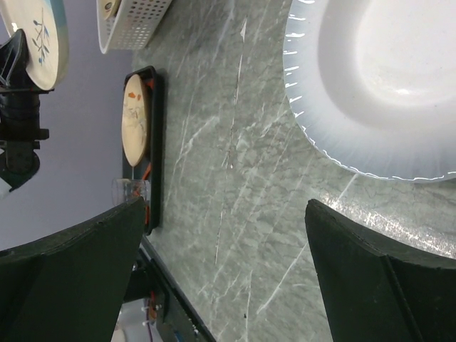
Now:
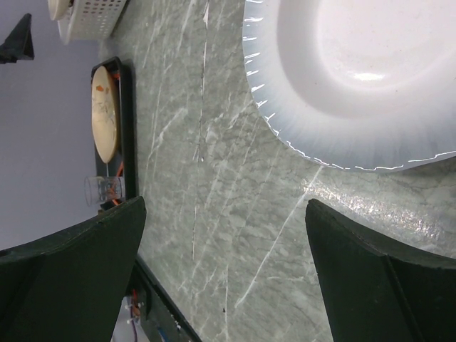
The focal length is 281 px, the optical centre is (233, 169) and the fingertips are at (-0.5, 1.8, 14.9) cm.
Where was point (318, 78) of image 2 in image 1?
[355, 92]
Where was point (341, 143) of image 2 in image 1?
[379, 153]
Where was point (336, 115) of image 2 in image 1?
[374, 127]
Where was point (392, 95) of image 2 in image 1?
[431, 110]
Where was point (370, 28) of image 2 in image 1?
[411, 46]
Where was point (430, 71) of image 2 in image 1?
out of view
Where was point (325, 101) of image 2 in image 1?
[363, 114]
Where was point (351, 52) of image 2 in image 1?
[390, 68]
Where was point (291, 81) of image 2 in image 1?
[329, 94]
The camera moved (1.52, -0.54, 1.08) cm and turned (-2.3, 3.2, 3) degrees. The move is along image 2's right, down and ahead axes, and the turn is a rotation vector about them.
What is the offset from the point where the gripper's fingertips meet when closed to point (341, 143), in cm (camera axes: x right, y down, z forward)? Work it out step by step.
Same point in image 1: (379, 153)
Lens distortion: small
Without the rotation = (379, 153) rotated by (2.3, -3.2, -3) degrees = (359, 135)
Disparity in x = 359 - 341 = 18 px
Pixels from centre = 359 - 233 = 126 px
Depth = (focal length * move right - pixels from centre * move ahead) / disparity = (281 * 1.52 - 126 * 1.08) / 18 = (427.12 - 136.08) / 18 = 291.04 / 18 = 16.2 cm
Right of the camera = (x - centre x) * depth / focal length = (341 - 233) * 16.2 / 281 = 6.2 cm
Down from the camera = (y - centre y) * depth / focal length = (143 - 169) * 16.2 / 281 = -1.5 cm
From the fingertips = (right, down, depth) - fingertips = (6.2, -1.5, 16.2) - (-0.5, 1.8, 14.9) = (6.7, -3.3, 1.3) cm
Is that point where the fingertips would close? no
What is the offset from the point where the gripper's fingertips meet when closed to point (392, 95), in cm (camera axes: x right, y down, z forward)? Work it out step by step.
Same point in image 1: (431, 110)
Lens distortion: small
Without the rotation = (431, 110) rotated by (2.3, -3.2, -3) degrees = (407, 91)
Disparity in x = 407 - 392 = 15 px
Pixels from centre = 407 - 233 = 174 px
Depth = (focal length * move right - pixels from centre * move ahead) / disparity = (281 * 1.52 - 174 * 1.08) / 15 = (427.12 - 187.92) / 15 = 239.2 / 15 = 15.9 cm
Right of the camera: about 9.1 cm
Down from the camera: about -4.3 cm
From the fingertips = (right, down, depth) - fingertips = (9.1, -4.3, 15.9) - (-0.5, 1.8, 14.9) = (9.6, -6.1, 1.0) cm
Is that point where the fingertips would close? no
